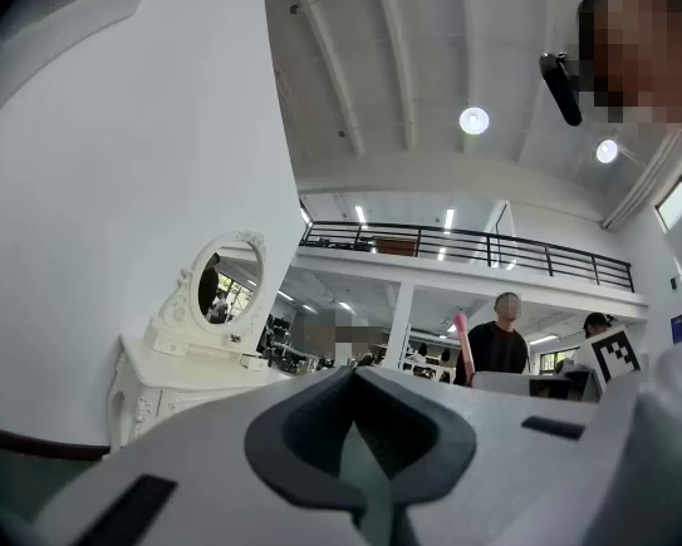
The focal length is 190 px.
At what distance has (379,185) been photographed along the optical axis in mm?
4466

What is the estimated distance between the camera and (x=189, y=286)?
33.65 inches

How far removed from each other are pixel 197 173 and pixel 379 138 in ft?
15.701

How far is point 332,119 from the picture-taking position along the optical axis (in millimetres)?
3919

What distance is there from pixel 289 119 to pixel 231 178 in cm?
465.0

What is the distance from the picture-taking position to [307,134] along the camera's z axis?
439.0 cm

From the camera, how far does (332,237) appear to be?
4.384 metres

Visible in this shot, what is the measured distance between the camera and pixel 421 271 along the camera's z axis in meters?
3.116

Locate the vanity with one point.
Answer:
(184, 367)

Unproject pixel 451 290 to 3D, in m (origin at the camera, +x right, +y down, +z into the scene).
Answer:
(1.816, 0.290, 2.788)

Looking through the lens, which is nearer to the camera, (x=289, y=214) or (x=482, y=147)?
(x=289, y=214)

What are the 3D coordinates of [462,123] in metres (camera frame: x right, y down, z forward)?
(2.235, -2.841, 2.559)

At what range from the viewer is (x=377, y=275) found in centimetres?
338.9

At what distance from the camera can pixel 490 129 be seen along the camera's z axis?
2917mm

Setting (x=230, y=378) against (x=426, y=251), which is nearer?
(x=230, y=378)

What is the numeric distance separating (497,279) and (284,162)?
3.390m

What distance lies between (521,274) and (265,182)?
382.8 cm

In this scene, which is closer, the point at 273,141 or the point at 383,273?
the point at 273,141
